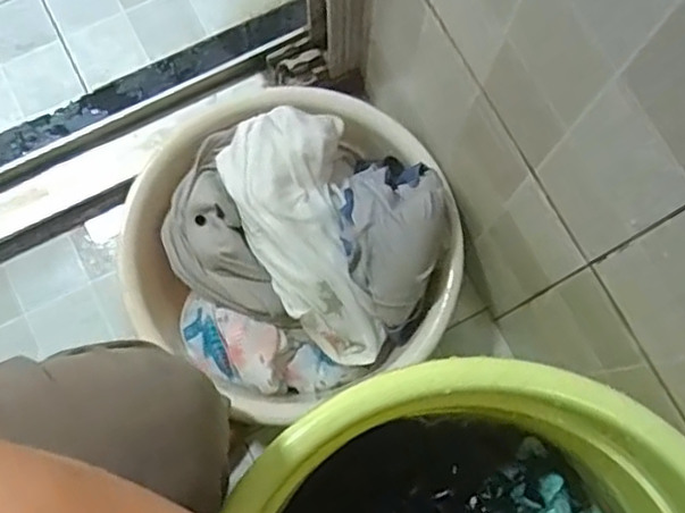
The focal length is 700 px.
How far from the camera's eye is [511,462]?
1.719 feet

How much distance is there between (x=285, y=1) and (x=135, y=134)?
230 mm

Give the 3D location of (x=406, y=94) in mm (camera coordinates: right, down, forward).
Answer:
(67, -171, 736)

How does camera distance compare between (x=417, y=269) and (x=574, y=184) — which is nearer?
(x=574, y=184)

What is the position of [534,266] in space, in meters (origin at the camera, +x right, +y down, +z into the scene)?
(0.180, 0.009, 0.652)

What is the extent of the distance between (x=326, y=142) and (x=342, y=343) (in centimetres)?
18.7

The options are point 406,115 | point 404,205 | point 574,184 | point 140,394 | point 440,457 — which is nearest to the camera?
point 140,394

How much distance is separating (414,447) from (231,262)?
9.23 inches

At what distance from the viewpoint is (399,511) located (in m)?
0.517

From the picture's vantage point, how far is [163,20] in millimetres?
805

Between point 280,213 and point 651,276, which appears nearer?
point 651,276

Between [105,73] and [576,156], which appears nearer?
[576,156]

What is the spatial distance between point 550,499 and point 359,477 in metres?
0.143

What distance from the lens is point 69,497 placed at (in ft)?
0.831

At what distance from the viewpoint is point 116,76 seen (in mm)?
785

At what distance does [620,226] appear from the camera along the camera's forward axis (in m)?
0.418

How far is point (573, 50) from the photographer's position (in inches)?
14.91

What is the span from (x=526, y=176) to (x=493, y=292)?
23.3cm

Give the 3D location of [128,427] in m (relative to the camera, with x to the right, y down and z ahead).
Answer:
(-0.098, 0.079, 0.320)

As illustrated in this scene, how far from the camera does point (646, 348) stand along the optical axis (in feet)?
1.487

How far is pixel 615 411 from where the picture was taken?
426 millimetres

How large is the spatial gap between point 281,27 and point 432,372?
1.710ft

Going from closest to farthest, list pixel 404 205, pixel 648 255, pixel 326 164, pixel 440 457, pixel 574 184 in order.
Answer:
pixel 648 255 → pixel 574 184 → pixel 440 457 → pixel 404 205 → pixel 326 164
